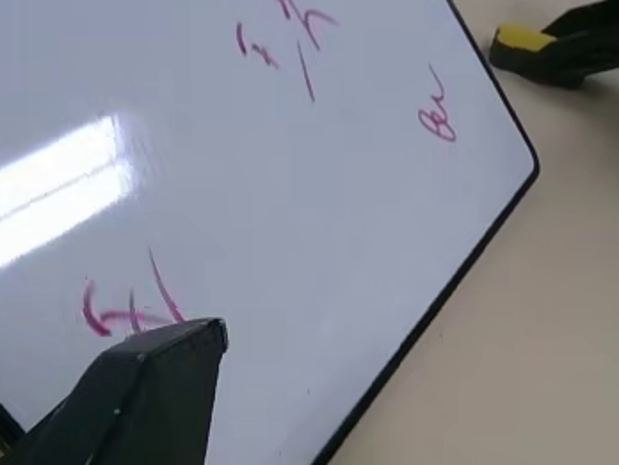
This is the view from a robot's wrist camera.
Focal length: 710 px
<question>Please identify which of the point at (486, 298) and the point at (326, 414) is nearest the camera.</question>
<answer>point at (326, 414)</answer>
<question>What distance is the point at (305, 234) from the camera at in inches?</question>
<answer>8.6</answer>
<question>Guess how far the point at (185, 86) is from the lens. Use inches.</question>
<answer>8.1</answer>
<question>How much is the distance from the point at (486, 298) to the point at (326, 414) in inches?</question>
<answer>3.7</answer>
<question>Depth reading at the point at (146, 291) in inches?</question>
<answer>7.0</answer>
<question>Okay, how far behind the point at (260, 237) does the point at (335, 150) sit in inches?</question>
<answer>1.3</answer>
<question>The point at (146, 291) to the point at (185, 86), how far in inches?</question>
<answer>2.5</answer>
